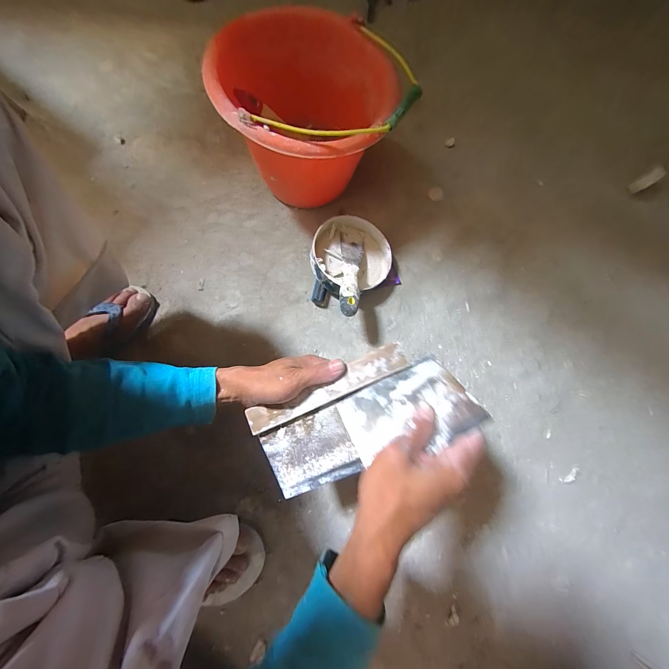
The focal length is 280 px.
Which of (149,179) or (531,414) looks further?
(149,179)

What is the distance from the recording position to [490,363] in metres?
0.514

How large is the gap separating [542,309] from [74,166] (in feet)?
3.375

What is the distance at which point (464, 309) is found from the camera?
1.784 ft

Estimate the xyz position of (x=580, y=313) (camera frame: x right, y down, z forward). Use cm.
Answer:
(47.8, -4.1, 55.2)

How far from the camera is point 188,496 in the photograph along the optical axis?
0.450 metres

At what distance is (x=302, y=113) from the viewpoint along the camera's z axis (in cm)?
52.7

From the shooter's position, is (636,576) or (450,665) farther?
(636,576)

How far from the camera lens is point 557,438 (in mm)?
492

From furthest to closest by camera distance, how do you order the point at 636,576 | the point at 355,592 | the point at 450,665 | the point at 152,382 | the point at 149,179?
1. the point at 149,179
2. the point at 636,576
3. the point at 450,665
4. the point at 152,382
5. the point at 355,592

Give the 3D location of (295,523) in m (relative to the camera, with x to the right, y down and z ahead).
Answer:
(-0.061, 0.297, 0.447)

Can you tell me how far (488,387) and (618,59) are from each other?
975mm

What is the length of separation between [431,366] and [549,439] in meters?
0.362

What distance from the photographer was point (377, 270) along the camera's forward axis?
21.82 inches

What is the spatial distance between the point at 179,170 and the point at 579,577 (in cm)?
103.9

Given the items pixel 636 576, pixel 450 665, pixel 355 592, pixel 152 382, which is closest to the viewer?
pixel 355 592

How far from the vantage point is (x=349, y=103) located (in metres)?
0.526

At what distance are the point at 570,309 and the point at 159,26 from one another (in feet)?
4.010

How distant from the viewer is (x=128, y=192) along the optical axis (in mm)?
611

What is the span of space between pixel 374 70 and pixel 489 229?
0.363 metres

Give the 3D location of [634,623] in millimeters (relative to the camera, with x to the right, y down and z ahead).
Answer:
(465, 448, 441)

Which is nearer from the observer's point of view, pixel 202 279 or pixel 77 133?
pixel 202 279

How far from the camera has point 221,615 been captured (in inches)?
16.19
